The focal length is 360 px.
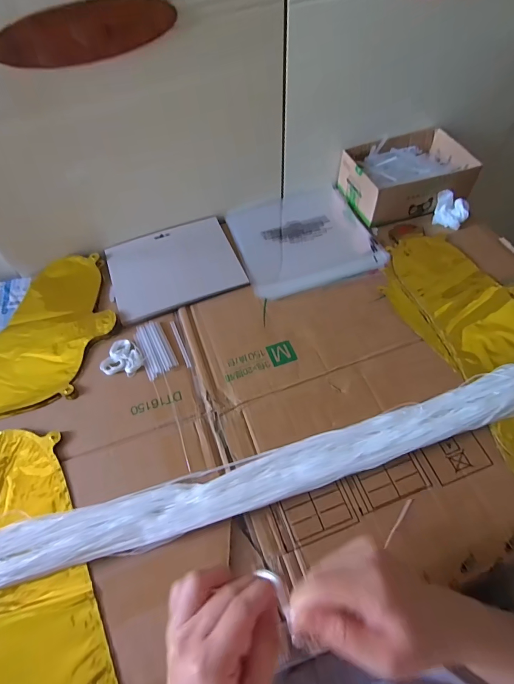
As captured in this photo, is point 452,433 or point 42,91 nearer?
point 452,433

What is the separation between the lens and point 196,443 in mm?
422

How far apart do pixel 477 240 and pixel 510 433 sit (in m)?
0.343

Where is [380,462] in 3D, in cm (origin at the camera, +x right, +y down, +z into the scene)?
(13.3, 13.0, 39.1)

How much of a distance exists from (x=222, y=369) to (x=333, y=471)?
184 mm

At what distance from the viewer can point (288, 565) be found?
359 mm

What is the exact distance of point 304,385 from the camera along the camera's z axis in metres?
0.454

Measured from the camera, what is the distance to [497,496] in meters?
0.391

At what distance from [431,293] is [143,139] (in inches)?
21.30

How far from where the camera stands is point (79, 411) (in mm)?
450

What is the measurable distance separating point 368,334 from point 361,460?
175 millimetres

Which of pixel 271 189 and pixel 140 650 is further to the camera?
pixel 271 189

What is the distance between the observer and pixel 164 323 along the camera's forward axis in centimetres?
51.9

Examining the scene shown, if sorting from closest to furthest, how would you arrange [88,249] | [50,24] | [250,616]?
[250,616] < [50,24] < [88,249]

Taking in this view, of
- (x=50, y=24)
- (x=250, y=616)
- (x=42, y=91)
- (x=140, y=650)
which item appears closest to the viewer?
(x=250, y=616)

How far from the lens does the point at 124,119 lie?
60.7 cm

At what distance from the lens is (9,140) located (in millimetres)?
525

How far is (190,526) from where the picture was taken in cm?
36.5

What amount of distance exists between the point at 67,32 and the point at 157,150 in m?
0.283

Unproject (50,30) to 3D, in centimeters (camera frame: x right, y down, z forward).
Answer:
(-20.7, -31.3, 36.6)

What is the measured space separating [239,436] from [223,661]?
223mm

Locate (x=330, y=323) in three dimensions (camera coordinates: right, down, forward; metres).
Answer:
(0.102, -0.025, 0.502)
